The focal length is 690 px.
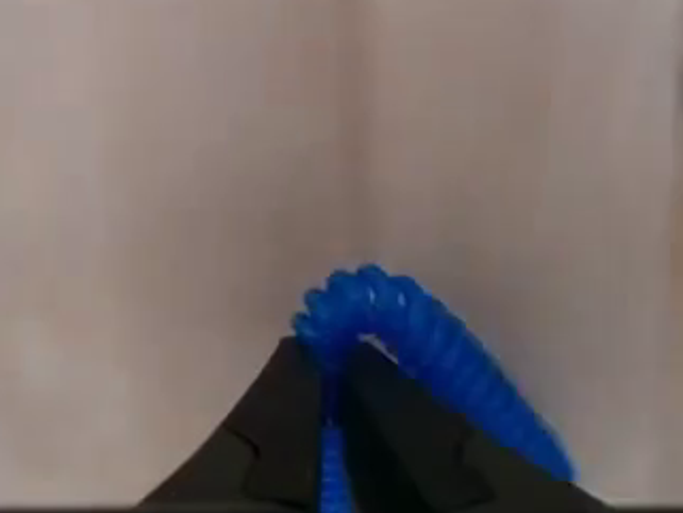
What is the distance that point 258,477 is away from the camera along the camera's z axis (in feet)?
0.209

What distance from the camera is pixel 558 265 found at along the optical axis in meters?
0.114

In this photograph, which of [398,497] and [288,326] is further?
[288,326]

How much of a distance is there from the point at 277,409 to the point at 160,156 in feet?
0.171

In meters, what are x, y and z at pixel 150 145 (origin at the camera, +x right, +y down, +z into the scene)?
(-0.032, -0.018, 0.111)

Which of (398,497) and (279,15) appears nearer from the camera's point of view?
(398,497)

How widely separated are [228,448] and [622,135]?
0.077m

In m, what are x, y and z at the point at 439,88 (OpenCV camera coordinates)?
(0.015, -0.026, 0.108)

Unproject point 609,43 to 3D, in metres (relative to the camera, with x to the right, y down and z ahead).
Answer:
(0.039, -0.031, 0.106)

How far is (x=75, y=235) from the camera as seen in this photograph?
11.5 cm

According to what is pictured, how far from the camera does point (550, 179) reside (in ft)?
0.363

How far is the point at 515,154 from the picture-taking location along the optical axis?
11.0 centimetres

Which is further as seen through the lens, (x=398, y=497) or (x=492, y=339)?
(x=492, y=339)

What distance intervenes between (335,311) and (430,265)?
0.74 inches

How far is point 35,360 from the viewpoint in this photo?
12.1 centimetres

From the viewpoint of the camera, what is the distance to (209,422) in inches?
4.84

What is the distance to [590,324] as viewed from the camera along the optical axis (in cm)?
11.6

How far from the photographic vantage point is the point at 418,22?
0.105m

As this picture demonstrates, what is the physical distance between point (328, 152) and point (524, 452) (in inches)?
2.29

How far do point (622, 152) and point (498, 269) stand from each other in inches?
1.00

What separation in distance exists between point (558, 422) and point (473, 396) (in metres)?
0.019
